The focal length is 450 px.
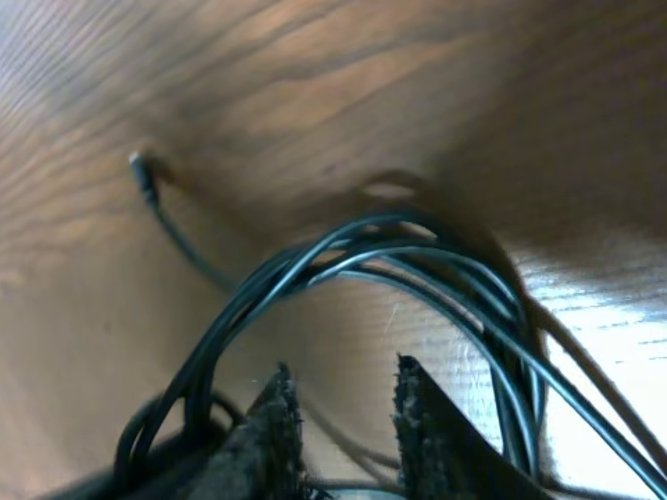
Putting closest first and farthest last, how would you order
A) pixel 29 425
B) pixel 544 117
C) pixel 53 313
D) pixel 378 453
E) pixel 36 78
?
pixel 544 117 → pixel 378 453 → pixel 36 78 → pixel 53 313 → pixel 29 425

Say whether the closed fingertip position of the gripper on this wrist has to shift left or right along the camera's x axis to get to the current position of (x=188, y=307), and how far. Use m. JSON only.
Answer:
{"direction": "left", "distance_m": 0.072}

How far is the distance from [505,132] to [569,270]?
0.04m

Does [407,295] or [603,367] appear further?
[407,295]

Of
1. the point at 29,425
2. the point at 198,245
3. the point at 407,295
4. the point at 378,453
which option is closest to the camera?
the point at 407,295

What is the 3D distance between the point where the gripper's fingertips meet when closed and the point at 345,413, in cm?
8.8

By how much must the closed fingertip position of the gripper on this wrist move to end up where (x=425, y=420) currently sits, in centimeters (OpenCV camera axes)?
(1.5, -0.7, -2.2)

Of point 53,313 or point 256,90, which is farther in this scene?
point 53,313

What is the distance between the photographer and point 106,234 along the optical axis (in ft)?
0.83

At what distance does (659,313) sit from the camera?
11.1 centimetres

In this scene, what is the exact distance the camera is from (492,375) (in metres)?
0.14

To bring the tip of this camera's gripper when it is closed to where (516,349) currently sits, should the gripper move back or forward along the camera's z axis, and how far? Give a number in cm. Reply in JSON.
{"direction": "forward", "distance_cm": 3.1}

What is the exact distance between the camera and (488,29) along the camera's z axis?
0.392 feet

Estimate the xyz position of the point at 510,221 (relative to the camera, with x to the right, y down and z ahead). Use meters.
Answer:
(0.050, -0.008, 0.127)

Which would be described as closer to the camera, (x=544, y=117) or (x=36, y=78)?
(x=544, y=117)

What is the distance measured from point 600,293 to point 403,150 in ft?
0.22

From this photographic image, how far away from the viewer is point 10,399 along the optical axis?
414 millimetres

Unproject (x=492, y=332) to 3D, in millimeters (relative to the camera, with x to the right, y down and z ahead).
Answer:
(46, 24, 130)

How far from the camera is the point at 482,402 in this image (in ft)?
0.47

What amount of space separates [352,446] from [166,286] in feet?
0.40

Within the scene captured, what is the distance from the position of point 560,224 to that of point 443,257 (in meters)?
0.03

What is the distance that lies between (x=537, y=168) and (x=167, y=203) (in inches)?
6.49

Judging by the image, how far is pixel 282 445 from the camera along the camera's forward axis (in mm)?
85

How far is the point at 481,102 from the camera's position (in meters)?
0.12

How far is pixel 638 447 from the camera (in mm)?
120

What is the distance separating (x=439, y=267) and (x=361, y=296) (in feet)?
0.11

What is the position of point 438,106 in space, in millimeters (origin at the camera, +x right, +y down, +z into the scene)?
(31, -42, 132)
